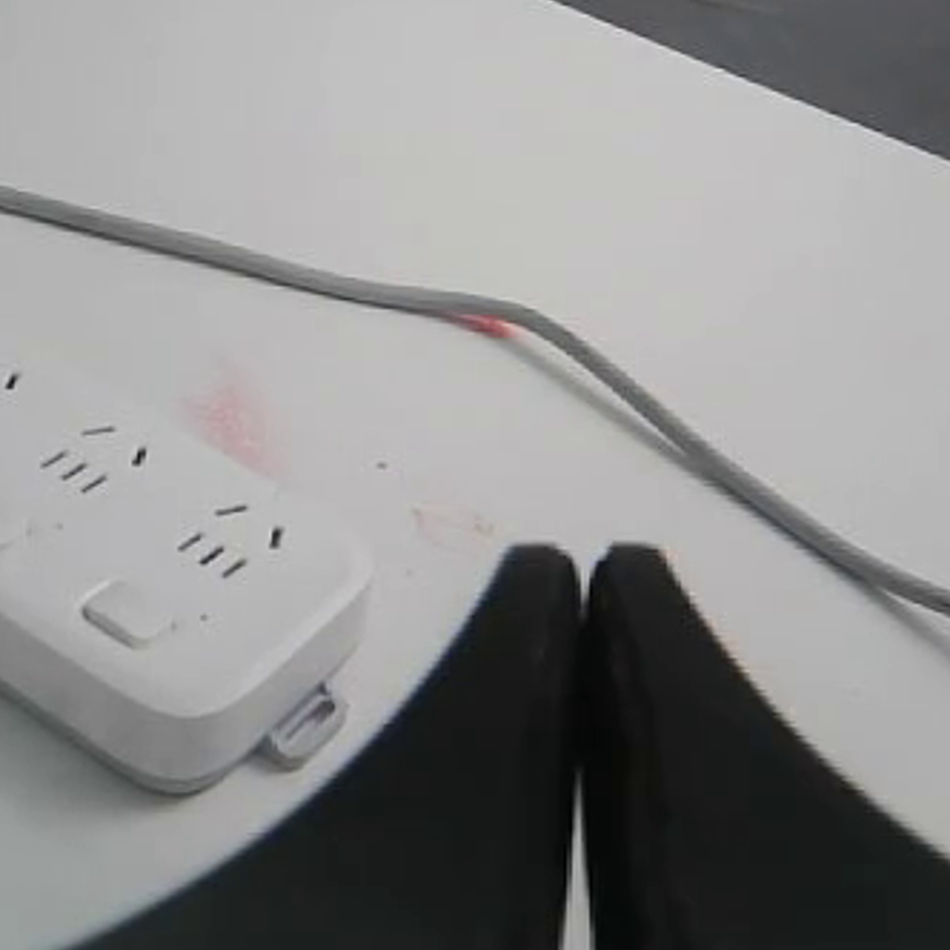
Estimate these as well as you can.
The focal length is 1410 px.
> Give the depth of the power strip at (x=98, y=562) relative to the camera. Reply in plain English.
The depth is 0.309 metres.
